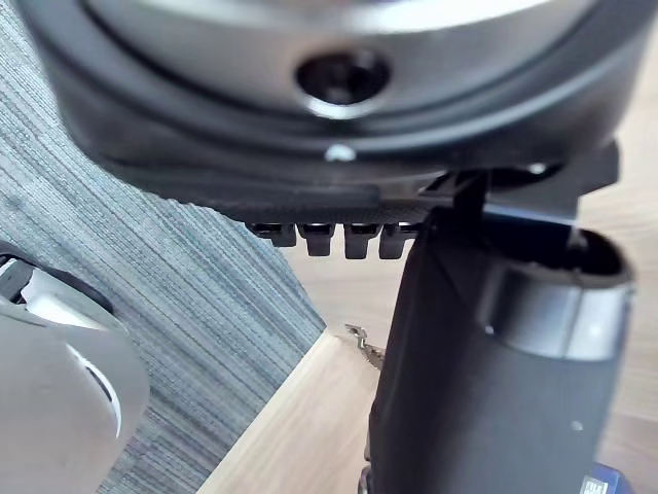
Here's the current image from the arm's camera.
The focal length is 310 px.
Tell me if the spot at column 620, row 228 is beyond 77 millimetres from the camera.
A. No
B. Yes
B
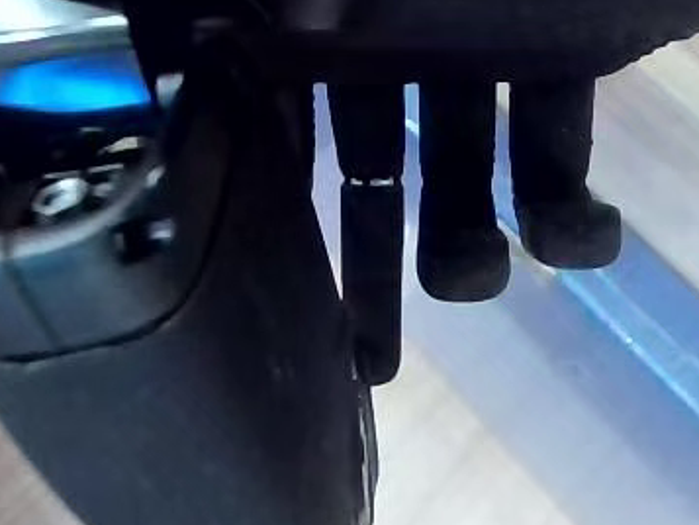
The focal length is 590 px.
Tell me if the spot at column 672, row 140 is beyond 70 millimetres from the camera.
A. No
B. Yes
B
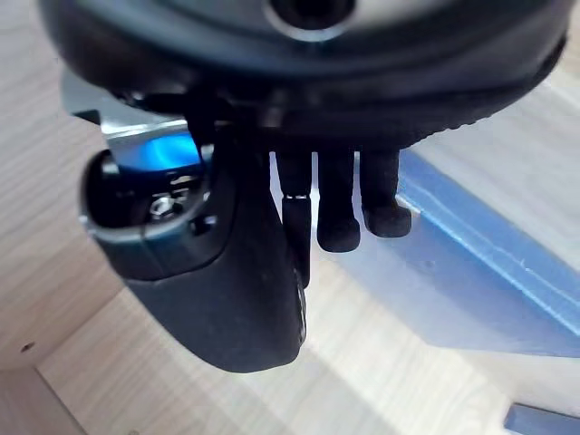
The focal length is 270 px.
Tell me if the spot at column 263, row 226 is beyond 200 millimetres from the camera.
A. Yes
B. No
B
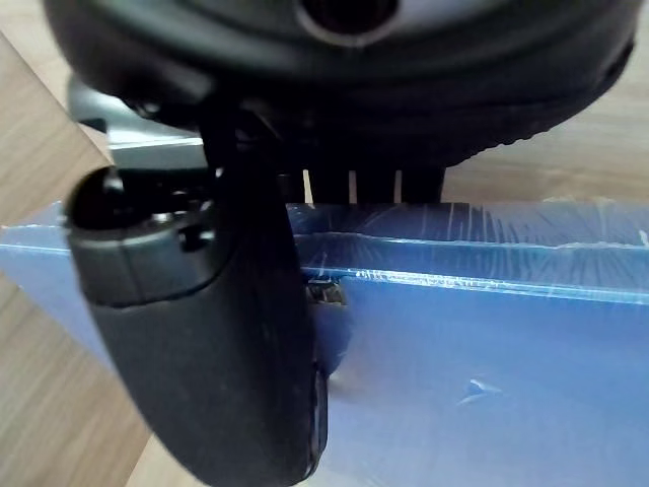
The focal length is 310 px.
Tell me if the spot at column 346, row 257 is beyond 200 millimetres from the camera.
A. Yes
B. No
B
